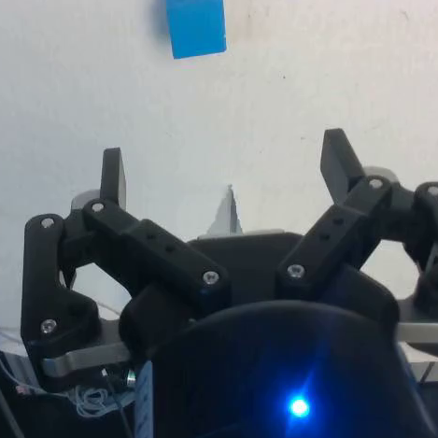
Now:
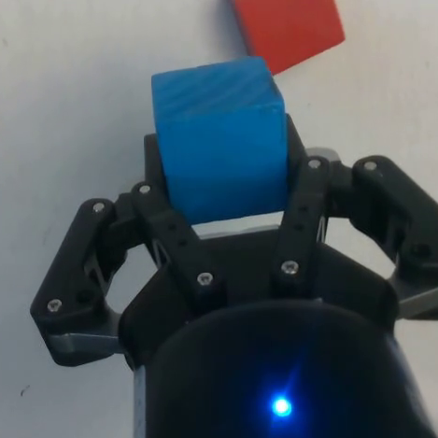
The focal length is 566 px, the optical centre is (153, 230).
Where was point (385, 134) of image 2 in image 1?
out of view
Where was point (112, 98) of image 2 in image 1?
out of view
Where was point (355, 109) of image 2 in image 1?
out of view
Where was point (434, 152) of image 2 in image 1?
out of view
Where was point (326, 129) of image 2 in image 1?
out of view
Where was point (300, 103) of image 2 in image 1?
out of view
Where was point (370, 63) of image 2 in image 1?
out of view
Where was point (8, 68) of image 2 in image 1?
out of view
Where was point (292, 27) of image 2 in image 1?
out of view
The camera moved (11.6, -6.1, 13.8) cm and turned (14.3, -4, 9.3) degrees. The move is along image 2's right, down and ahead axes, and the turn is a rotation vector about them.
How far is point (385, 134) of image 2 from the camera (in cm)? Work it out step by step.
In image 1: out of view, so can't triangulate
Depth by eye ~ 40.5 cm
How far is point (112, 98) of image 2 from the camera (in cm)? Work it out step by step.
In image 1: out of view, so can't triangulate
Depth by eye ~ 38.4 cm
